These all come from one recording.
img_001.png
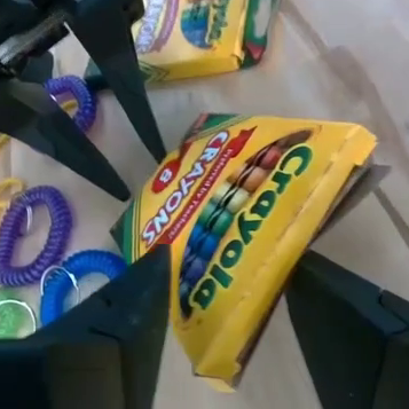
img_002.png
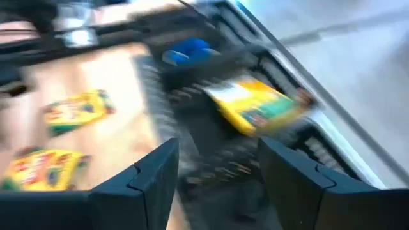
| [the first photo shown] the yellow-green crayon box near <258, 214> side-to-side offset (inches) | right 0.2 |
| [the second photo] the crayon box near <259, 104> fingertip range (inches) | 5.0 |
